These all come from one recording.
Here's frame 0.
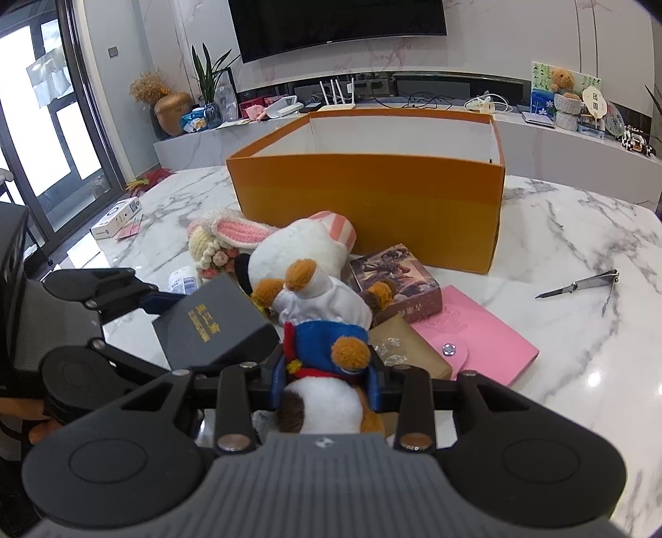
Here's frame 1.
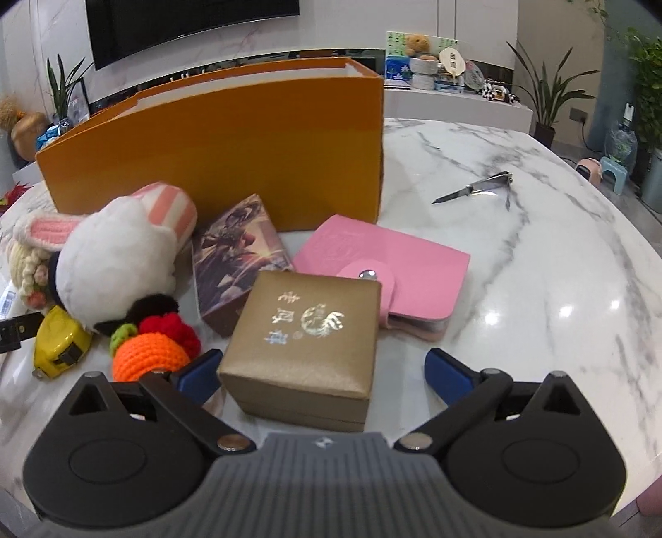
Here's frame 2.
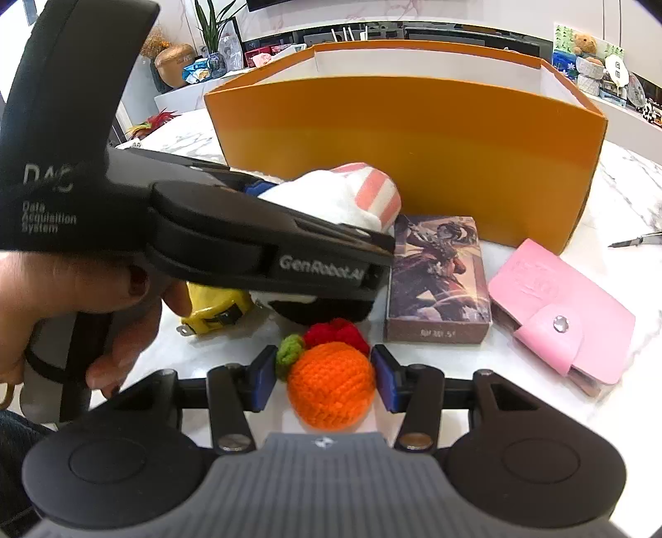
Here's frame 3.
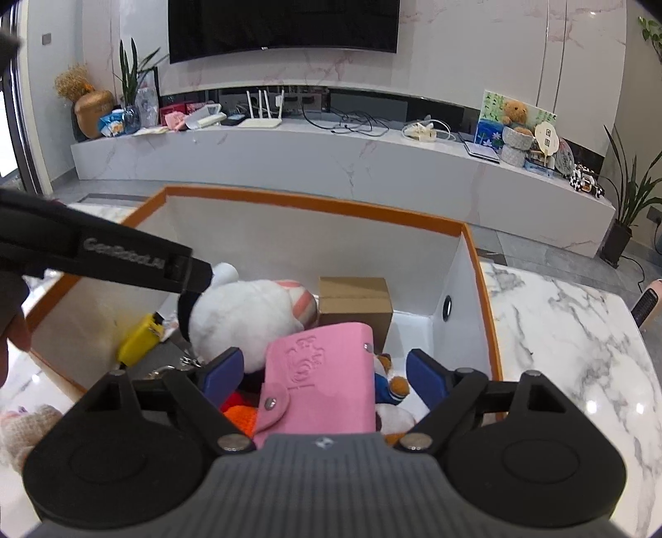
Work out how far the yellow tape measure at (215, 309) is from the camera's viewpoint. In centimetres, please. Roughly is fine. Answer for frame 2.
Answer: 16 centimetres
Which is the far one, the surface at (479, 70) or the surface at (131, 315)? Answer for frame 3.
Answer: the surface at (479, 70)
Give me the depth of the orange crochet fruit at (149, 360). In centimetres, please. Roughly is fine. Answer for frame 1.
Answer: 11 centimetres
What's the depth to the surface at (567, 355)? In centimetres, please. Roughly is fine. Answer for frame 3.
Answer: 28 centimetres
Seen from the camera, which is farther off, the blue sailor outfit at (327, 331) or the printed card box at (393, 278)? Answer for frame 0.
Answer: the printed card box
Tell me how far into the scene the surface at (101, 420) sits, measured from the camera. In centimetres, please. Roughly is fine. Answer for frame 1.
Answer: 5 centimetres
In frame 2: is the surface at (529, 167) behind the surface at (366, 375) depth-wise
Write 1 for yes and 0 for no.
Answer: 1
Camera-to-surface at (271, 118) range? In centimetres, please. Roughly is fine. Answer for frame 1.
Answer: 19 centimetres
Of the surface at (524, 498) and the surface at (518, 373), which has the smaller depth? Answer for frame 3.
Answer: the surface at (524, 498)
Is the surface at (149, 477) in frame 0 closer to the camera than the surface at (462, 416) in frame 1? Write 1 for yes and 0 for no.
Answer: 1
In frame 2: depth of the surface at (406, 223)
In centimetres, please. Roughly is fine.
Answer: 18 centimetres
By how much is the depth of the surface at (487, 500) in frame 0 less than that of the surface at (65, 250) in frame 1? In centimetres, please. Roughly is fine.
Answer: 9 centimetres
